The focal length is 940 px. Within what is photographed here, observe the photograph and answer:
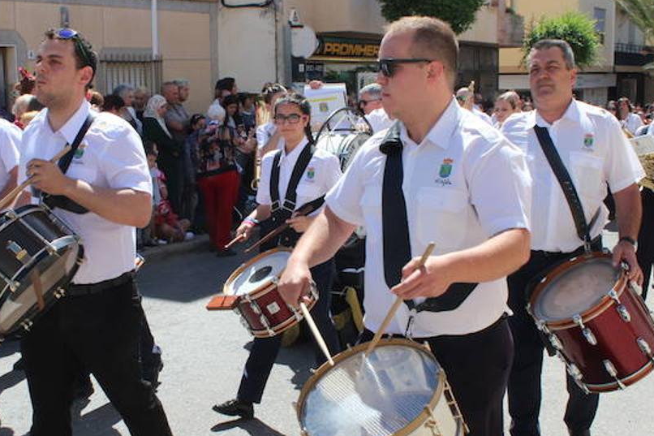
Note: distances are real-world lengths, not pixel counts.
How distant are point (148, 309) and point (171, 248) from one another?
2.95 m

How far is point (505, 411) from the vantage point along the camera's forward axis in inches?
233

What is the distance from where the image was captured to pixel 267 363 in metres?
5.53

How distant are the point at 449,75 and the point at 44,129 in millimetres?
1772

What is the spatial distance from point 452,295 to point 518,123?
7.48ft

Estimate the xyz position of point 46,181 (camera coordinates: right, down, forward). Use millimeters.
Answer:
(-1026, -135, 3387)

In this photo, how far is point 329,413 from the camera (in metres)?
2.82

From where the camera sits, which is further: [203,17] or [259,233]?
[203,17]

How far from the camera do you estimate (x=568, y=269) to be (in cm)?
442

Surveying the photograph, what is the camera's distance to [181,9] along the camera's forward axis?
16719mm

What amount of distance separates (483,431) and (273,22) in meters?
15.5

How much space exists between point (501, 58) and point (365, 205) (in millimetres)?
35298

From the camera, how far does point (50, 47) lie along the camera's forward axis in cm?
375

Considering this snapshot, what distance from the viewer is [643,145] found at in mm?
9044

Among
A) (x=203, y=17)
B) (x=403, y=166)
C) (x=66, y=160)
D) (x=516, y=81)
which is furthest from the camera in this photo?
(x=516, y=81)

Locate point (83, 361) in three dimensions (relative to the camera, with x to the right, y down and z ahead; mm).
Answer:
(-1008, 596, 3834)

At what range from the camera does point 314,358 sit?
688cm

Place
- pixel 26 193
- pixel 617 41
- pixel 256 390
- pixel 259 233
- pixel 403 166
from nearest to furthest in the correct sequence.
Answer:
pixel 403 166 → pixel 26 193 → pixel 256 390 → pixel 259 233 → pixel 617 41

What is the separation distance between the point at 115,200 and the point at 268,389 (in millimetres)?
2905

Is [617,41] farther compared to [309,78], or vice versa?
[617,41]

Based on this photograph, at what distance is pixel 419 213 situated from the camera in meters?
2.98

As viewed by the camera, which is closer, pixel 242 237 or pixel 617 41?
pixel 242 237

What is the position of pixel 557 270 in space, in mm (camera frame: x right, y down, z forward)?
(1049, 242, 4396)
